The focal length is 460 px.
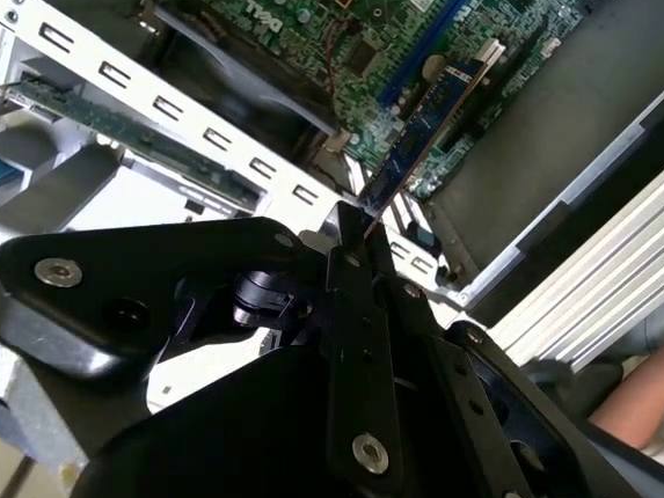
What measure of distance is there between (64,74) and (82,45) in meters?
0.172

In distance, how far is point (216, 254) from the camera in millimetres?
94

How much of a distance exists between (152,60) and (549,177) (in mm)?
223

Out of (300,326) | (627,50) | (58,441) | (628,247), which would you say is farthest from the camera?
(628,247)

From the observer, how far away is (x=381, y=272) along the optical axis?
0.129 m

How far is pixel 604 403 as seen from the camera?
77.3cm

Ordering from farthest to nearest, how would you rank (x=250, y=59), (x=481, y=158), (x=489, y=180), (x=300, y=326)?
1. (x=481, y=158)
2. (x=489, y=180)
3. (x=250, y=59)
4. (x=300, y=326)

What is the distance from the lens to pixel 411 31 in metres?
0.317

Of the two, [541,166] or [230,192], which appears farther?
[230,192]

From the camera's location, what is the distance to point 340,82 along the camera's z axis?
0.332 m

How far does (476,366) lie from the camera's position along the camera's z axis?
4.29 inches

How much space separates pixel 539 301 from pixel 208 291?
1.425ft

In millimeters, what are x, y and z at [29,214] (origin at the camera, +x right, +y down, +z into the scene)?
(-170, -19, 256)

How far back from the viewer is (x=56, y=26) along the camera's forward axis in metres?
0.166

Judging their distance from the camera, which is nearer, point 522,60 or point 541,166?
point 541,166

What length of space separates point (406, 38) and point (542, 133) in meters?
0.114

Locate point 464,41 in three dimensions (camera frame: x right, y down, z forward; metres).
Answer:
(0.093, -0.147, 0.323)

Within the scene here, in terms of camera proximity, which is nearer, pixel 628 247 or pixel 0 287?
pixel 0 287

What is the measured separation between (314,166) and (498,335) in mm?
321

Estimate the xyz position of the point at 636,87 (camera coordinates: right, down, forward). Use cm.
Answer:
(16.5, -8.8, 24.6)

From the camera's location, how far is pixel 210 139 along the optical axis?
0.621 feet

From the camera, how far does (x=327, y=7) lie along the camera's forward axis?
30.7 centimetres

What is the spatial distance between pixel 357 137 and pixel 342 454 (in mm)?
312
